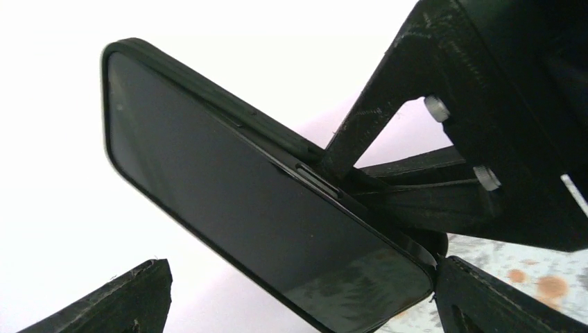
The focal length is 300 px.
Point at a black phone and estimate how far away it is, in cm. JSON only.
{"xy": [193, 150], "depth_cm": 11.7}
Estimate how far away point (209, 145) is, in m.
0.111
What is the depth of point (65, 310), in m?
0.062
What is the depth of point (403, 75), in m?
0.067
